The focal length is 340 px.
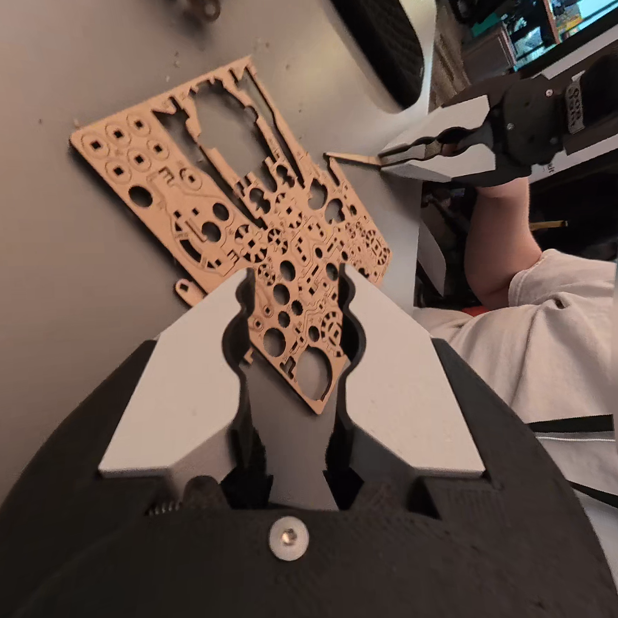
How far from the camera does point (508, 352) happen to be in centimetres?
37.6

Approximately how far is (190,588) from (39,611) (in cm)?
1.9

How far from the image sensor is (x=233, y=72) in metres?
0.20

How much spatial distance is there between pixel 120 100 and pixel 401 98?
0.32 m

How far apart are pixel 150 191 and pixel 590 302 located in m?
0.44

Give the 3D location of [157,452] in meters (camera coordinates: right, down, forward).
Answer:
(-0.029, 0.027, 0.066)

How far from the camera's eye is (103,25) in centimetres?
15.0

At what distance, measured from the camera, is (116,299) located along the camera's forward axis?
13.7cm

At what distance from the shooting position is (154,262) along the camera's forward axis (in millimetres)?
151

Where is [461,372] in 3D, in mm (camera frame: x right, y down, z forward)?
(37, 15, 85)

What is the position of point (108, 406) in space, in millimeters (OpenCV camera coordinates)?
(-44, 21, 75)

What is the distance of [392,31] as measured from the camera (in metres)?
0.35

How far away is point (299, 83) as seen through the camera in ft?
0.83

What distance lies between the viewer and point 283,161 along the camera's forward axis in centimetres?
21.8

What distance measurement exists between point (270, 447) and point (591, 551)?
144 millimetres

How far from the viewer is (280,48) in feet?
0.80

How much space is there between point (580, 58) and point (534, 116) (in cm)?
49.4

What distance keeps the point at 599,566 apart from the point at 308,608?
0.144 feet
